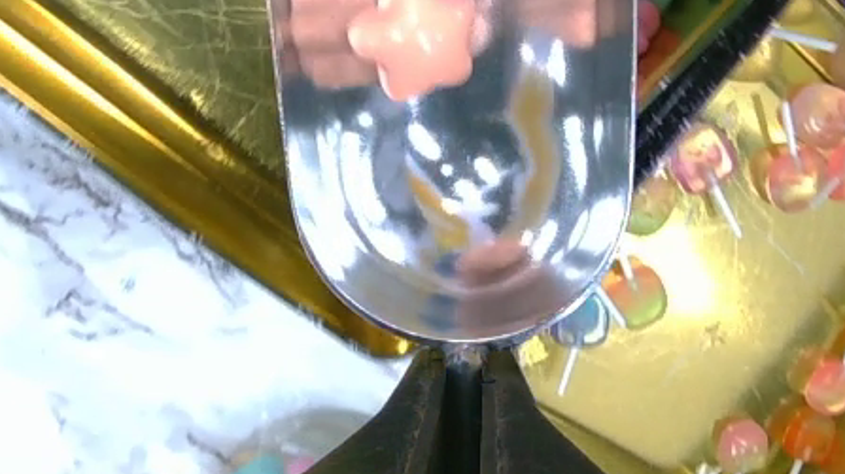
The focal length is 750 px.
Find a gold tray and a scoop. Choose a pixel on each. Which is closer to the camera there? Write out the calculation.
Gold tray: at (779, 291), depth ≈ 28.1 cm
Scoop: at (464, 206), depth ≈ 13.4 cm
Comparison: 13.4 < 28.1
Closer to the camera: scoop
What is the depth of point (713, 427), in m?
0.30
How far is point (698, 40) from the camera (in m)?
0.19
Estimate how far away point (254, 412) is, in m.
0.26
